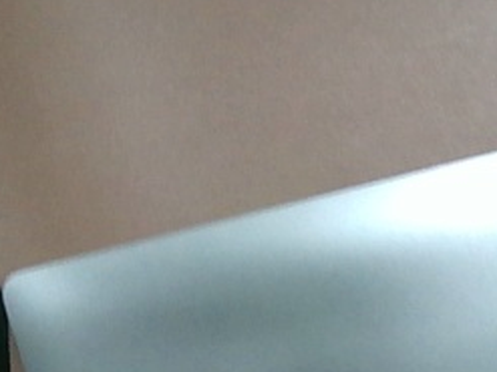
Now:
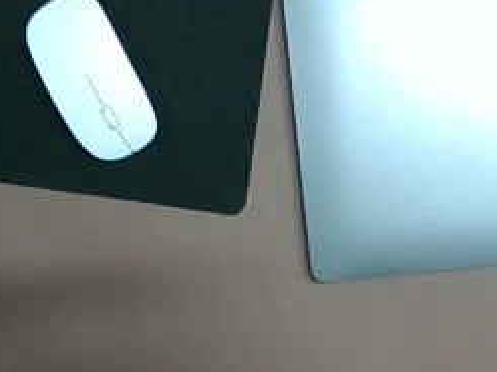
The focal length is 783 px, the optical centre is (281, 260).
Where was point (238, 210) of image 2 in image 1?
out of view
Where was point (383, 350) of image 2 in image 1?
out of view
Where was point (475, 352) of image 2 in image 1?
out of view
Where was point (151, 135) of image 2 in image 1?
out of view
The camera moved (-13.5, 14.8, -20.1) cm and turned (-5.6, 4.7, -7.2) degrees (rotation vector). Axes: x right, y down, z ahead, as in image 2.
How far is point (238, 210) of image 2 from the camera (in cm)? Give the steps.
Match in image 1: out of view, so can't triangulate
Estimated depth ≈ 54.3 cm
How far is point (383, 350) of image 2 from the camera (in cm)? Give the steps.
Match in image 1: out of view, so can't triangulate
Estimated depth ≈ 55.8 cm
